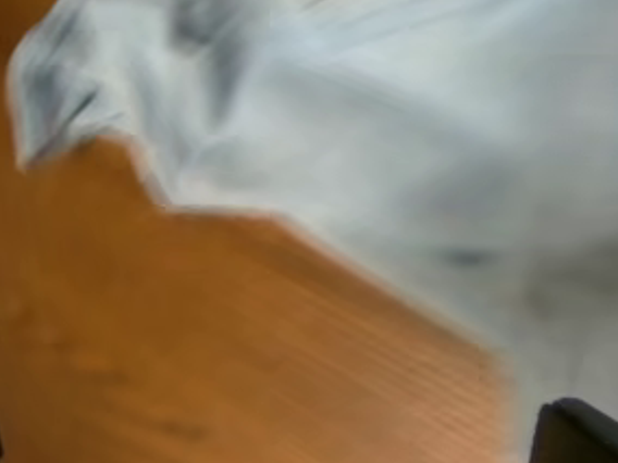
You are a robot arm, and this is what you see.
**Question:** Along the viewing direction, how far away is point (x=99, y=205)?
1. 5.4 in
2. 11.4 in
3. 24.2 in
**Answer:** 2. 11.4 in

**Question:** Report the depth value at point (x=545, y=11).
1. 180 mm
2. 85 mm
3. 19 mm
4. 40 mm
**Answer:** 1. 180 mm

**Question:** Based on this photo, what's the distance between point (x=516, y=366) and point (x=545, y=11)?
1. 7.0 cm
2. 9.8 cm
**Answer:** 2. 9.8 cm

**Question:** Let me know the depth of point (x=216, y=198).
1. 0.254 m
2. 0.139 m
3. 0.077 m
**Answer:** 1. 0.254 m

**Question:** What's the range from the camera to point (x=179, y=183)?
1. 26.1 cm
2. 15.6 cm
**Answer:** 1. 26.1 cm

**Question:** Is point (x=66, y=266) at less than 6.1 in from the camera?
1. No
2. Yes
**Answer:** 1. No

